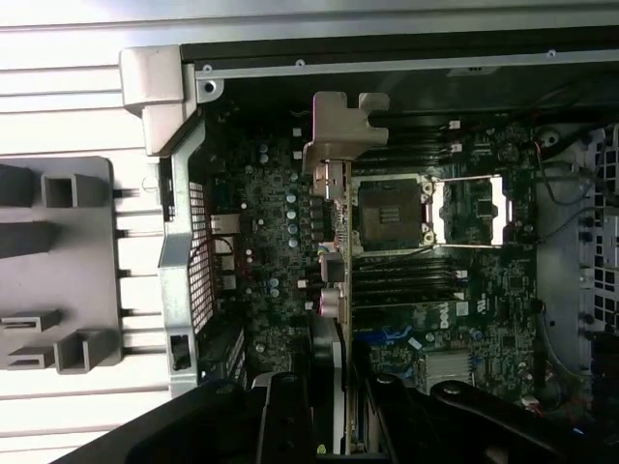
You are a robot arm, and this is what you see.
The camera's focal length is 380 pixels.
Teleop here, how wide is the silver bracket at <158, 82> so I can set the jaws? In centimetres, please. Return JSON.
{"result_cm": 4.0}
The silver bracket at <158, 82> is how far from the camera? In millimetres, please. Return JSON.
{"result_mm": 202}
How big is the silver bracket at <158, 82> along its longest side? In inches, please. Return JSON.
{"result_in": 2.3}
